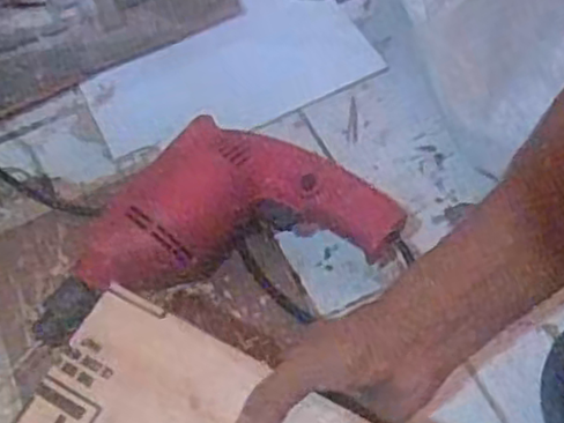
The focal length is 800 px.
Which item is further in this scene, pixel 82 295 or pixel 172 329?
pixel 82 295

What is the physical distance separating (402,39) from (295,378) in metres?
0.397

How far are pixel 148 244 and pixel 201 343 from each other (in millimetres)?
118

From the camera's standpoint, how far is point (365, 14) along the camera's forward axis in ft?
2.540

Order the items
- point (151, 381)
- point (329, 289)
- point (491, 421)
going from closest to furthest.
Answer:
point (151, 381) < point (491, 421) < point (329, 289)

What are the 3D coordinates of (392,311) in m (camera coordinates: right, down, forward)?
(0.061, 0.055, 0.440)

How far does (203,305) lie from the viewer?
599 millimetres

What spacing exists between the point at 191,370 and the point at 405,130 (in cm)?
31.3

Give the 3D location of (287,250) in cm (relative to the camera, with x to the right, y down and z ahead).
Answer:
(0.4, 3.1, 63.6)

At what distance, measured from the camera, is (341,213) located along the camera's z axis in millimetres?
580

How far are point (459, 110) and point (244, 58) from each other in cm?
22.6

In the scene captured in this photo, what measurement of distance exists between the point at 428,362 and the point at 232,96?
0.368 metres

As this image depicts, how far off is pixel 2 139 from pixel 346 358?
43.1cm

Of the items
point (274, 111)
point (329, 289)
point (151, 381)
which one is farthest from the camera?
point (274, 111)

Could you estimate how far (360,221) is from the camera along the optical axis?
1.880ft

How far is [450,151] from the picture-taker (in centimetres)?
66.6

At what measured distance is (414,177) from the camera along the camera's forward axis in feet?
2.164

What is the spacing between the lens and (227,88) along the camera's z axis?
0.742 meters

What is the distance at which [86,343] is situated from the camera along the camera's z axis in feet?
1.605

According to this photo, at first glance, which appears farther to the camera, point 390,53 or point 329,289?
point 390,53

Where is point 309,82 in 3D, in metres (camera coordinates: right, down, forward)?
(0.025, -0.118, 0.732)

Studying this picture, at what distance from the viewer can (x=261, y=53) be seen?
2.517 ft

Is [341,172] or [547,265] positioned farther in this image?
[341,172]
